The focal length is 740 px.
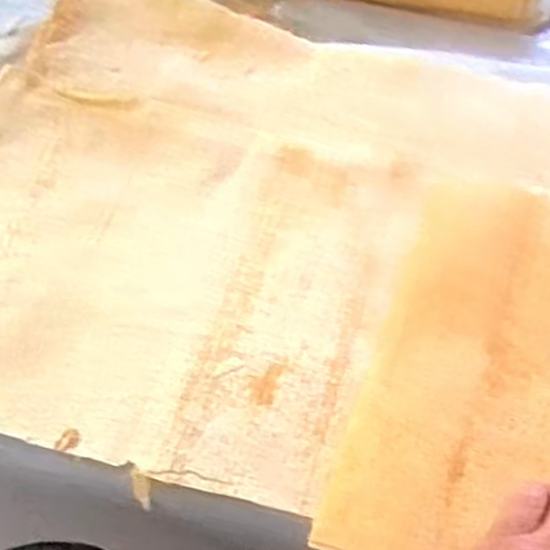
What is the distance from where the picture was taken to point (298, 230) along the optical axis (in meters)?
0.512

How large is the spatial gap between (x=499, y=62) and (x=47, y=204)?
1.142 feet

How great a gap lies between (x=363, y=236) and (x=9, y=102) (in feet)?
0.913

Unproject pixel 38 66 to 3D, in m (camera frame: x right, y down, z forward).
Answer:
(-0.171, -0.151, 0.588)

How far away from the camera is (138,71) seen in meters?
0.587

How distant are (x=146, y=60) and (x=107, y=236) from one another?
15.6 centimetres

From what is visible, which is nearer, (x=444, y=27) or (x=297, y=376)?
(x=297, y=376)

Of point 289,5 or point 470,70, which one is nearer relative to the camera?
point 470,70

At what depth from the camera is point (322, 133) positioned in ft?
1.820

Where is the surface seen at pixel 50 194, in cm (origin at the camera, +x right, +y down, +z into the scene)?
(-15.2, -5.4, 54.0)

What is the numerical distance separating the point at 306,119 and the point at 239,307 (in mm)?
166

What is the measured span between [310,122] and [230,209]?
9.6cm

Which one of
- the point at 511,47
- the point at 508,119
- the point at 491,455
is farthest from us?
the point at 511,47

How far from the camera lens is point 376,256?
0.490 m

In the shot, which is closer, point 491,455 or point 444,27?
point 491,455

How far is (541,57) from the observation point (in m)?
0.579

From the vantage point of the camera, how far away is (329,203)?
522 mm

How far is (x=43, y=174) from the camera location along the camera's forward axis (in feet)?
1.800

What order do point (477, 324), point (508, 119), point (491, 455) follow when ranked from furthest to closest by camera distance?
1. point (508, 119)
2. point (477, 324)
3. point (491, 455)

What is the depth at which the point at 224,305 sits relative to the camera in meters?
0.480

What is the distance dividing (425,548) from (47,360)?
253 millimetres

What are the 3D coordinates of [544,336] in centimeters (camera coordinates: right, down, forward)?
(16.3, 3.7, 43.5)

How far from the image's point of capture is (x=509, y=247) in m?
0.463
